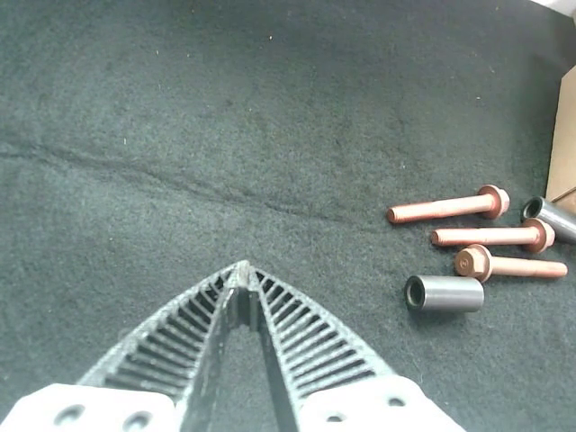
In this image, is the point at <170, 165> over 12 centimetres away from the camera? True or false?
true
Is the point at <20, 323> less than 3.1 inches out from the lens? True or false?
false
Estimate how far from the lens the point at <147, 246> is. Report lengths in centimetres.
I'd estimate 18 centimetres.
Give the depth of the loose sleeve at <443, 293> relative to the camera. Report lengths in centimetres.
It's roughly 19 centimetres from the lens.
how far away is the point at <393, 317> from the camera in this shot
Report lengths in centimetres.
The point at <393, 317> sits about 20 centimetres away.
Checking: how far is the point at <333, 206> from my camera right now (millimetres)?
That's 214 millimetres.
